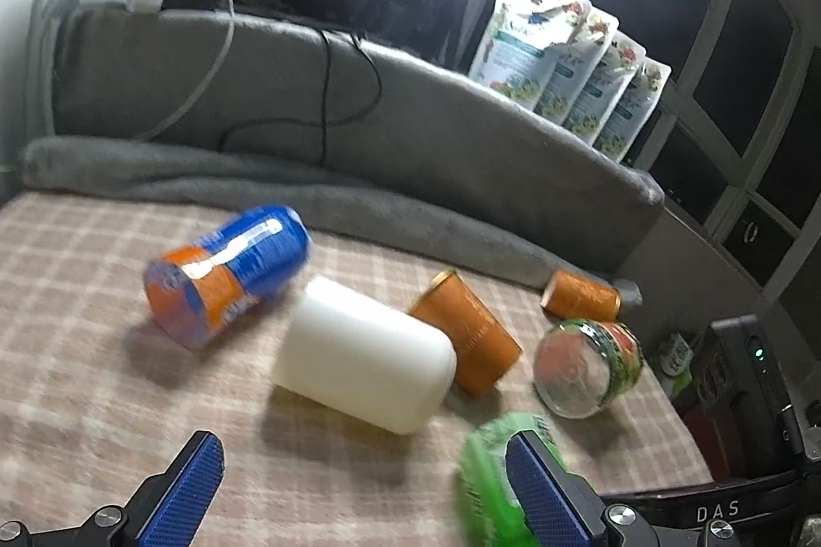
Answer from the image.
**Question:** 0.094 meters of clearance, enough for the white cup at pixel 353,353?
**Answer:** Yes.

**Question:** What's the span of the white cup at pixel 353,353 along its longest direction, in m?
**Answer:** Roughly 0.094 meters at its longest.

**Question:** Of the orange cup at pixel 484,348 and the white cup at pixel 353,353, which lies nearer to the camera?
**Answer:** It's the white cup.

